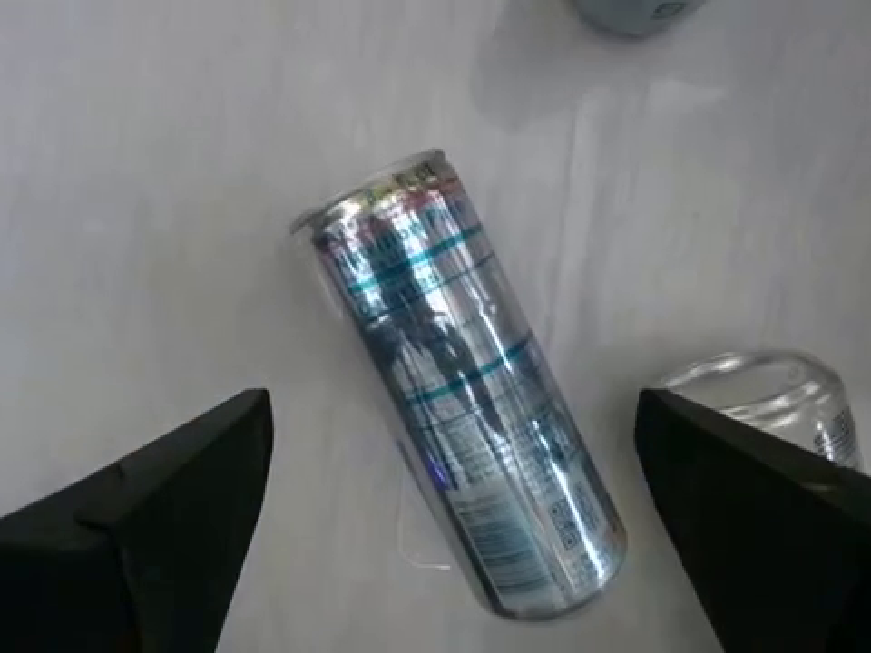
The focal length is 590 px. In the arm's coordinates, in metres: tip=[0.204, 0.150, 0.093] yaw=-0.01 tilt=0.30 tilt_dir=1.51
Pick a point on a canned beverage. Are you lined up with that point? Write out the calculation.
Canned beverage: at (492, 447)
Spot straight below the gripper: (438, 381)
Offset right in the picture ≈ 0.015 m
Offset up in the picture ≈ -0.019 m
Picture right, in the arm's axes = (cos(yaw), sin(yaw)) = (cos(-0.01), sin(-0.01)) = (1.000, -0.010)
Picture up, in the arm's axes = (-sin(yaw), cos(yaw)) = (0.010, 1.000)
Move = offset right × picture right + offset up × picture up = 0.015 × (1.000, -0.010) + (-0.019) × (0.010, 1.000) = (0.015, -0.019) m
Target = tip + move = (0.204, 0.150) + (0.015, -0.019) = (0.219, 0.131) m
Length of the move = √(0.015² + (-0.019)²) = 0.024 m
Lined up (within 0.02 m)? 0.024 ≥ 0.02, so no
